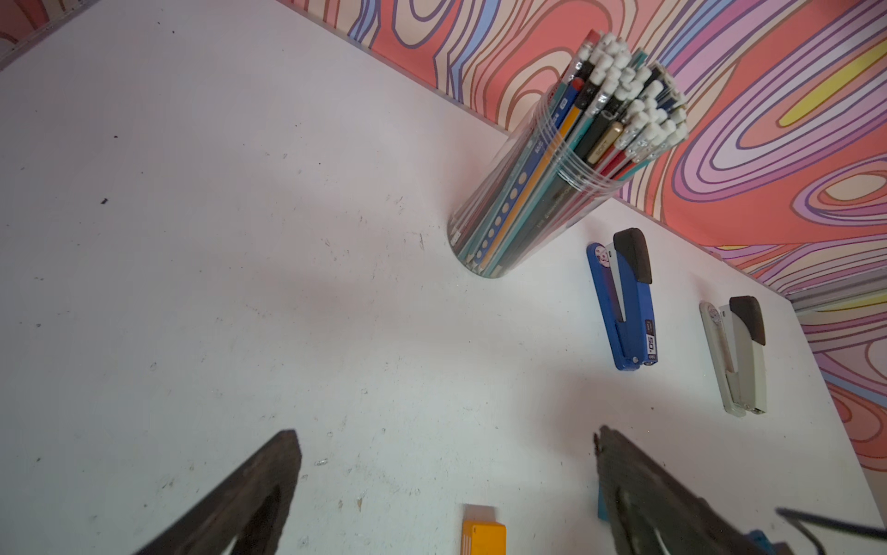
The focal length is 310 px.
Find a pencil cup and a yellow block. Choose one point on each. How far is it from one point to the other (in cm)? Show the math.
Pencil cup: pixel (540, 189), depth ≈ 21.8 cm
Yellow block: pixel (482, 534), depth ≈ 21.1 cm
Difference across the image ≈ 22.5 cm
Depth difference = 21.8 - 21.1 = 0.7 cm
Total distance = sqrt(difference across the image^2 + depth difference^2) = sqrt(22.5^2 + 0.7^2) = 22.5 cm
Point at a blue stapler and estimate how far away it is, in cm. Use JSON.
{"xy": [620, 261], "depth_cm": 36.3}
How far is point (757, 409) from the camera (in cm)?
38.3
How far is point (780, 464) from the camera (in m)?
0.406
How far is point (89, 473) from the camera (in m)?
0.155
